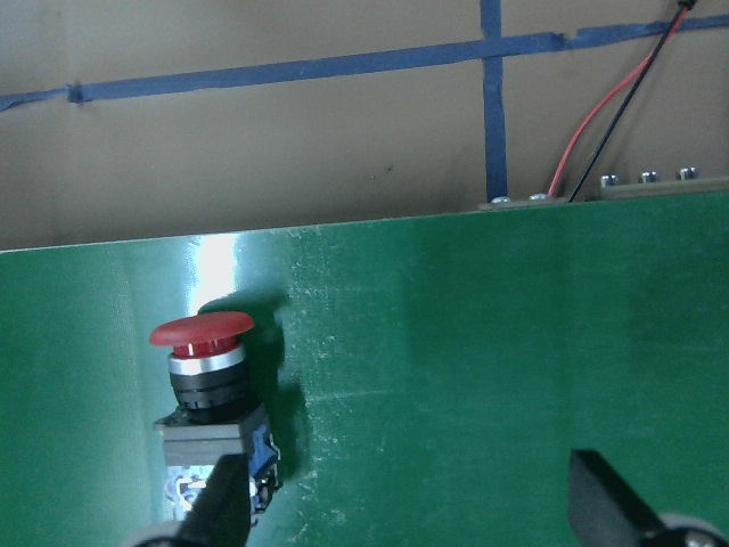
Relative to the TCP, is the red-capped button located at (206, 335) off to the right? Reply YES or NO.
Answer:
NO
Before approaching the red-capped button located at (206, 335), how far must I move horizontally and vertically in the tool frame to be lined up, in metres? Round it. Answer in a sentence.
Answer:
To line the gripper up with the red-capped button located at (206, 335) in its own frame, it should move 0.07 m to the left and 0.03 m up.
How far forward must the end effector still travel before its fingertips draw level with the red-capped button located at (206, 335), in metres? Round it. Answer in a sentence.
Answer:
In the pointing direction, the distance still to close between the jaws and the red-capped button located at (206, 335) is 0.05 m.
